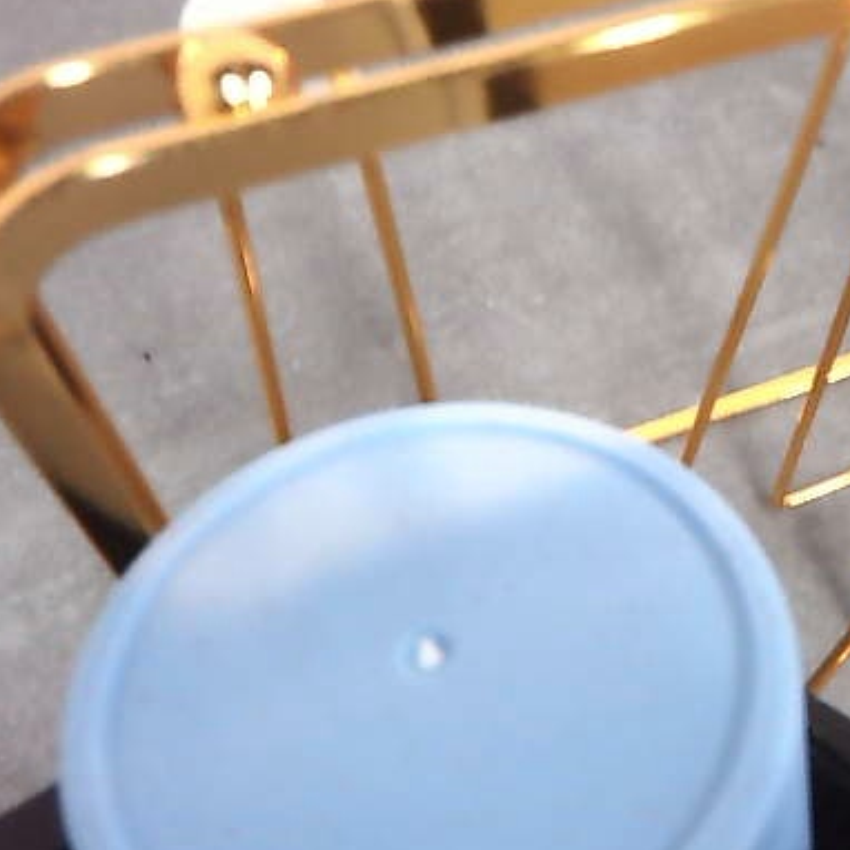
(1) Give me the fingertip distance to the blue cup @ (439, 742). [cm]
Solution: About 5.6 centimeters.
